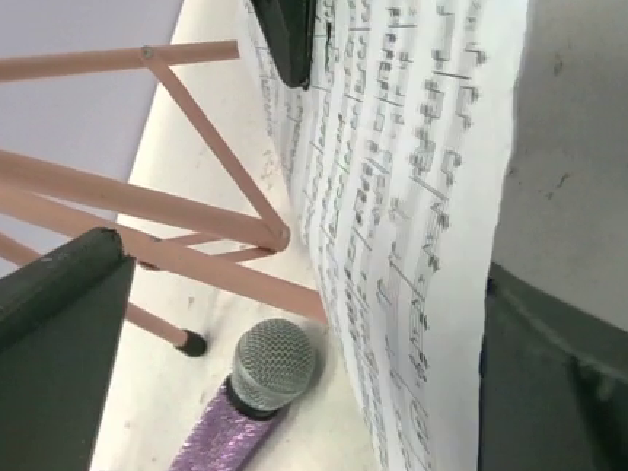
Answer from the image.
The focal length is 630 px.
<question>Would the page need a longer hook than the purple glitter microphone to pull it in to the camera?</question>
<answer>No</answer>
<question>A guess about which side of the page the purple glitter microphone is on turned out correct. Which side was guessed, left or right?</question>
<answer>Left</answer>
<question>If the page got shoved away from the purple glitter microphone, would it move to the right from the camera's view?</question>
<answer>Yes</answer>
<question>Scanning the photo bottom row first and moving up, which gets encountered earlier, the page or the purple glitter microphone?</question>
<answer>The purple glitter microphone</answer>
